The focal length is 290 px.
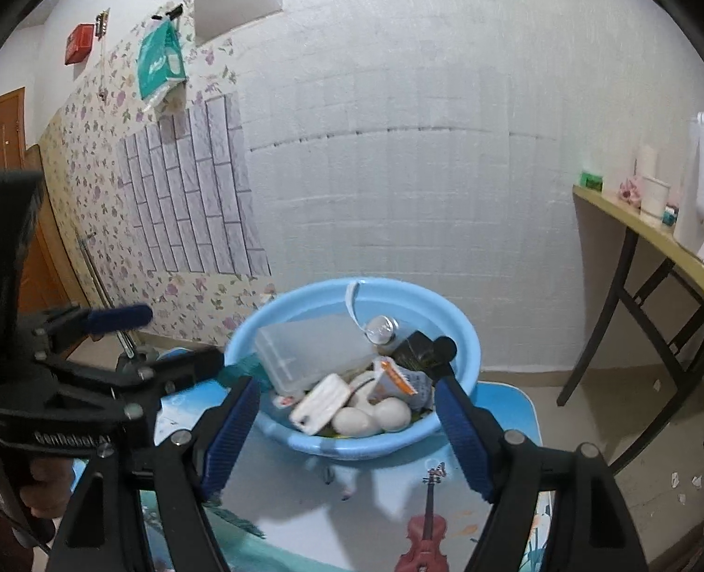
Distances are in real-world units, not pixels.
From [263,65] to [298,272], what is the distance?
2.069ft

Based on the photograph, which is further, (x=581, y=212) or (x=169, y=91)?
(x=169, y=91)

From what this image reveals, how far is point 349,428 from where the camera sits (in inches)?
6.75

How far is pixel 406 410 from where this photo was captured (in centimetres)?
17.0

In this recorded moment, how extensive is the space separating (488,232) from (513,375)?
1.829ft

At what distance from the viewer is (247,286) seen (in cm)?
94.6

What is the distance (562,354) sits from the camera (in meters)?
0.797

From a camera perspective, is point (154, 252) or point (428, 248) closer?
point (428, 248)

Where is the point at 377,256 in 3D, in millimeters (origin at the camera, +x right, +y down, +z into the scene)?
(70, -82, 789)

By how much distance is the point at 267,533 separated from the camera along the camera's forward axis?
0.176 metres

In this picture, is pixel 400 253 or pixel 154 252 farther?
pixel 154 252

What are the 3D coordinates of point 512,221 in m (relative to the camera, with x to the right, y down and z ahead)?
(0.414, -0.171, 0.649)

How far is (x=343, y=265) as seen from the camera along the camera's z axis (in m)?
0.827

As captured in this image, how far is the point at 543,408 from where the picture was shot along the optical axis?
797 millimetres

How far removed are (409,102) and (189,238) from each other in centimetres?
82.8

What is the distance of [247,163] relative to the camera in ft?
2.367

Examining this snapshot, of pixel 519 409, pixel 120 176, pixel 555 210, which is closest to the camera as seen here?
pixel 519 409

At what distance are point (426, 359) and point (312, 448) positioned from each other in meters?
0.121

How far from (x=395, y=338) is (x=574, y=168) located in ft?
2.238

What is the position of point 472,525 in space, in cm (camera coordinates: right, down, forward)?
(10.8, 20.7, 16.8)

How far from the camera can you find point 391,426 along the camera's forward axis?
0.550 feet

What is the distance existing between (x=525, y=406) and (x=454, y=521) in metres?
0.166

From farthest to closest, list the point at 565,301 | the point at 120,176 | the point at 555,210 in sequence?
the point at 120,176 > the point at 565,301 > the point at 555,210
